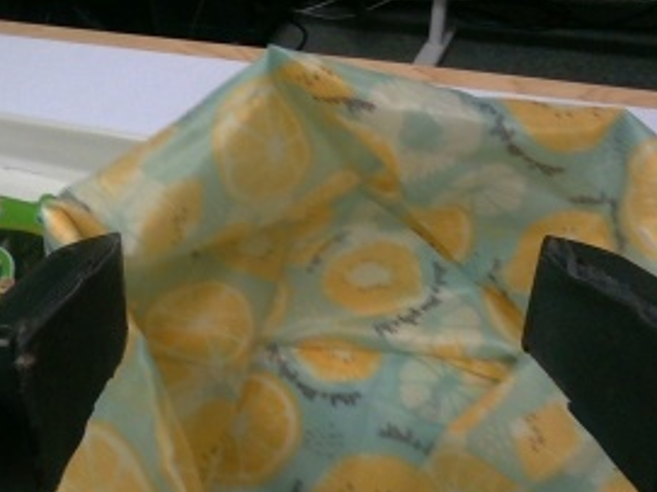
- how far away is pixel (532, 410) from the camera in this shot
- 203 millimeters.
- distance from camera to pixel (600, 20)?
- 1858 millimeters.
- What's the camera-distance offset of pixel (360, 6) beyond pixel (236, 76)?
- 1705 millimeters.
- Pixel (81, 401) is how far from the camera?
- 73 millimeters.
- Can you tell me whether pixel (185, 413) or pixel (408, 54) is closer to the camera?
- Pixel (185, 413).
- I'd like to know the distance between pixel (532, 410) and pixel (185, 413).
- 127 millimeters.
- Between pixel (81, 401) and pixel (360, 6), how far is it?
- 2028 millimeters.
